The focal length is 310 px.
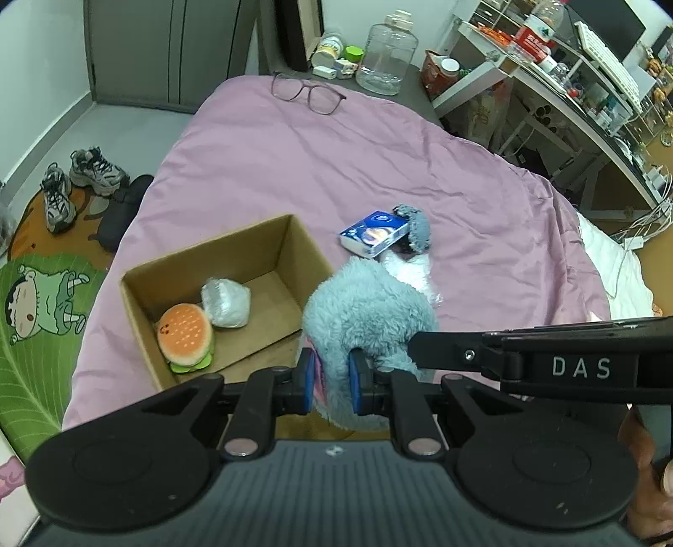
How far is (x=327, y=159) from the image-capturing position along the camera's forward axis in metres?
0.441

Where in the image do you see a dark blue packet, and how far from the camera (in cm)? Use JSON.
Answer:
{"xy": [374, 232], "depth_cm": 36.2}

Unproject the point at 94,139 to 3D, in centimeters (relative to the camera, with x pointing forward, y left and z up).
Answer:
(89.3, 96.4, 57.0)

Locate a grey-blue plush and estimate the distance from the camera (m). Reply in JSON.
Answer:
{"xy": [417, 227], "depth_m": 0.371}

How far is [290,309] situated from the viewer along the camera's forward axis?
31.5cm

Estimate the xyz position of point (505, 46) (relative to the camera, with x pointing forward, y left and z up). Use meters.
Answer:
(0.461, -0.377, 0.510)

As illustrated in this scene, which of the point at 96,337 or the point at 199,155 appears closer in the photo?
the point at 96,337

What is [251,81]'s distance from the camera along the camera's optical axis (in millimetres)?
490

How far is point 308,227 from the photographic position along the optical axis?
1.239 ft

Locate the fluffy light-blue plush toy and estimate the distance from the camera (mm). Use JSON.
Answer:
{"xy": [368, 312], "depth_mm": 149}

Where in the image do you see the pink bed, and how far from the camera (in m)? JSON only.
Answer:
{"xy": [379, 160], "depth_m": 0.472}

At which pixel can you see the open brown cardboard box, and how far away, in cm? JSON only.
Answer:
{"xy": [219, 253], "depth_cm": 24.9}

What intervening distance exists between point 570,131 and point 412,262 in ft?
3.646

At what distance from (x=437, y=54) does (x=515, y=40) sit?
0.401 metres

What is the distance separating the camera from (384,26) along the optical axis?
545mm

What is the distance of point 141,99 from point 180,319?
52.75 inches

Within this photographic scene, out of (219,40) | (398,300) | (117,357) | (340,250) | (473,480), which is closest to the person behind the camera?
(473,480)

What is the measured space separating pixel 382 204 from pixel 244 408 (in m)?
0.392

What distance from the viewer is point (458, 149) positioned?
1.851 feet

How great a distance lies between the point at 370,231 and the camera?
1.191ft

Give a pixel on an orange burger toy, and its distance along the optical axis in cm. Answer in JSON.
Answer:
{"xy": [185, 333], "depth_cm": 24.2}

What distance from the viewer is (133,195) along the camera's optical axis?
30.06 inches

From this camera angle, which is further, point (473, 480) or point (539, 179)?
point (539, 179)
